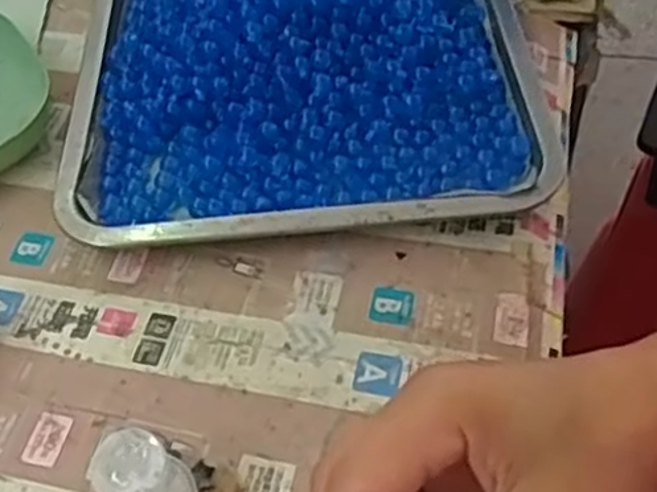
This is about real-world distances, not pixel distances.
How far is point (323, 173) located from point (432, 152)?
59 millimetres

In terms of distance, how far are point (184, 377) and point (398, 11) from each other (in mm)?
245

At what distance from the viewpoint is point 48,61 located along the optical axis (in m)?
0.53

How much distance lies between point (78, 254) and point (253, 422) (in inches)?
5.27

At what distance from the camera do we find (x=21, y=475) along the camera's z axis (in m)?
0.37

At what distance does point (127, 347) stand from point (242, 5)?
20.7 cm

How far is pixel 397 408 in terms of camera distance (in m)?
0.28

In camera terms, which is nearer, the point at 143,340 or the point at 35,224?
the point at 143,340

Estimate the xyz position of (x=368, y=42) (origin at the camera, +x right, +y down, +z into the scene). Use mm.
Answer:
(23, -118, 480)

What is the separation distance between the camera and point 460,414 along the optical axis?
271 millimetres

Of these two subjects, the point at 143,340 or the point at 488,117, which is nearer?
the point at 143,340

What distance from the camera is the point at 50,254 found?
1.440 ft

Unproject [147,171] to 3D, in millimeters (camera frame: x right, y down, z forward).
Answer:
(-99, -41, 455)

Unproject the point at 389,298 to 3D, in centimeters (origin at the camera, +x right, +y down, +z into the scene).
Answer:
(2.8, 2.4, 40.8)

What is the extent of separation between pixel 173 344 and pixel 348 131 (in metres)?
0.15

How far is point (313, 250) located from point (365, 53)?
0.414ft

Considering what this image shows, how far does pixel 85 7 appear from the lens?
1.835 feet

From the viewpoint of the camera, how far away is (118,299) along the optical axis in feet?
1.37

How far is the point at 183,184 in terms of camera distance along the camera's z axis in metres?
0.45

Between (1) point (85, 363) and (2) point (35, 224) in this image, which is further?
(2) point (35, 224)

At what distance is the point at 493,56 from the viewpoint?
0.48 metres
